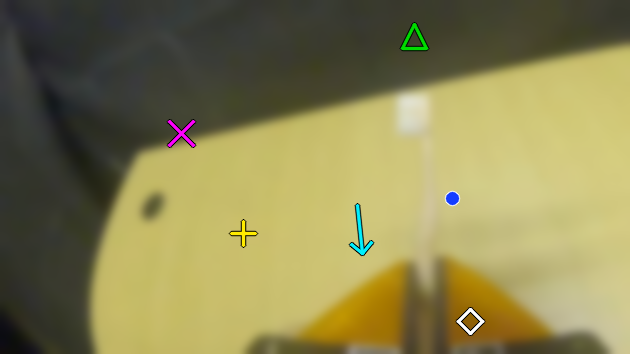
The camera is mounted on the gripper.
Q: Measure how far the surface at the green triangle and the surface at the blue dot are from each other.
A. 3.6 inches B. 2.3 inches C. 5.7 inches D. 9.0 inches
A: D.
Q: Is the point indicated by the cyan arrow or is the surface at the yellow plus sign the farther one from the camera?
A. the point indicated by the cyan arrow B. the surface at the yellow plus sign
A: B.
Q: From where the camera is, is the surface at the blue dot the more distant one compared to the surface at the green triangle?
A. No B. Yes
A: A.
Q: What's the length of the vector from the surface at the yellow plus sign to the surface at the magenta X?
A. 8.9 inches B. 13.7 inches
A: B.
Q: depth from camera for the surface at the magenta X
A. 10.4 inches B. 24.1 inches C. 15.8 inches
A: B.
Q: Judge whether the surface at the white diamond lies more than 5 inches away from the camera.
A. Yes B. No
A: B.
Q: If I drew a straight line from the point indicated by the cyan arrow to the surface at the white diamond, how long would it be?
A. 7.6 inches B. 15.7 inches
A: A.
